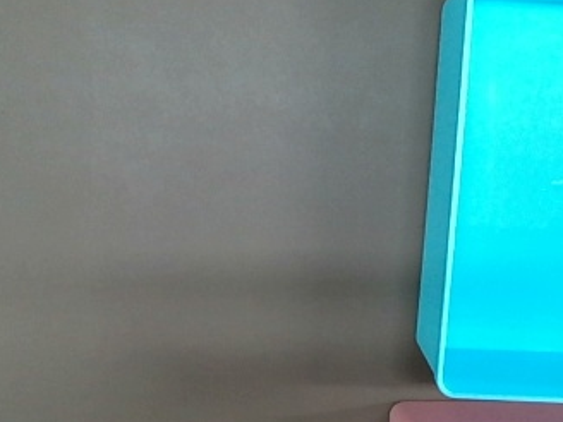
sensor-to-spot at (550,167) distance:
23.1 inches
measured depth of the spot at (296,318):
23.0 inches
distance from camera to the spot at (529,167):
23.1 inches
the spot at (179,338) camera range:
22.8 inches
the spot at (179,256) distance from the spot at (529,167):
12.2 inches
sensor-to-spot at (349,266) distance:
23.0 inches
